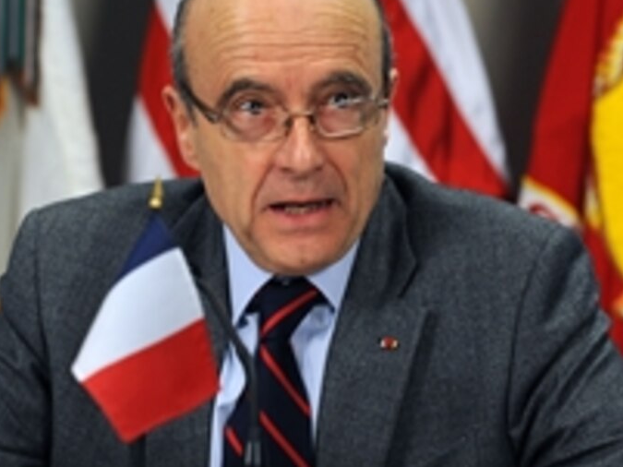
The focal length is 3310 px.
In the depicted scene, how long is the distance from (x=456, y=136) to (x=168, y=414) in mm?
4820

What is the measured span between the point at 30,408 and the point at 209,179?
0.45m

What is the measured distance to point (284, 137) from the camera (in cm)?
432

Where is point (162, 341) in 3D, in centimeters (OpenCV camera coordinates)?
(-14, 10, 307)

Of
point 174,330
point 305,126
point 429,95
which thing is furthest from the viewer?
point 429,95

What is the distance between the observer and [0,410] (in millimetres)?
4725

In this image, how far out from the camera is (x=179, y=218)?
5017 millimetres

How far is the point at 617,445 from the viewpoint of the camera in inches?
171

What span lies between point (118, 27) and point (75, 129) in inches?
42.8

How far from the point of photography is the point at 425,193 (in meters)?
5.02

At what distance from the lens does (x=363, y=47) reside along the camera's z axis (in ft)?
14.5

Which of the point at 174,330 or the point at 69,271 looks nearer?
the point at 174,330

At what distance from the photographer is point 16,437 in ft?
15.5

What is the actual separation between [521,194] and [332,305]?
3245mm

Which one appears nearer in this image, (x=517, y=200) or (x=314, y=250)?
(x=314, y=250)

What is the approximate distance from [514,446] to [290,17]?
2.31 feet

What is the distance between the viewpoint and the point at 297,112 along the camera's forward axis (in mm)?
4321

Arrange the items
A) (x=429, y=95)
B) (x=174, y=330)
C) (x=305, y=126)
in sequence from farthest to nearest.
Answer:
(x=429, y=95)
(x=305, y=126)
(x=174, y=330)

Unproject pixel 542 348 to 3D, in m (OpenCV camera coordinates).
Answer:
(0.32, 0.16, 4.59)

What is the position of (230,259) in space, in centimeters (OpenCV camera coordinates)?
(-12, 4, 479)

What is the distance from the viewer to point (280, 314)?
4.64 m

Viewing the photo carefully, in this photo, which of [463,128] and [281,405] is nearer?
[281,405]

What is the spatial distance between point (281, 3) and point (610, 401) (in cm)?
69
